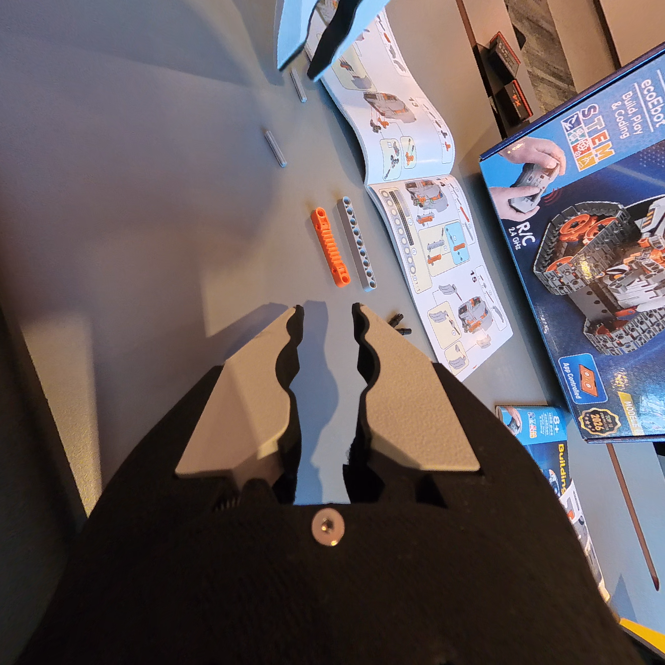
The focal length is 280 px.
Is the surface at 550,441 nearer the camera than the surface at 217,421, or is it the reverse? surface at 217,421
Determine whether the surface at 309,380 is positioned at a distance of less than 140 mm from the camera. no
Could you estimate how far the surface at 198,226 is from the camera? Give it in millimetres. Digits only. 157
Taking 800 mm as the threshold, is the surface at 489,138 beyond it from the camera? no
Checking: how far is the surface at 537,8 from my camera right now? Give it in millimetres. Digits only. 2997
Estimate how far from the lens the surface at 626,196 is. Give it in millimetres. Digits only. 238
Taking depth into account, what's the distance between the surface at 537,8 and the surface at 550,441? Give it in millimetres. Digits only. 4911
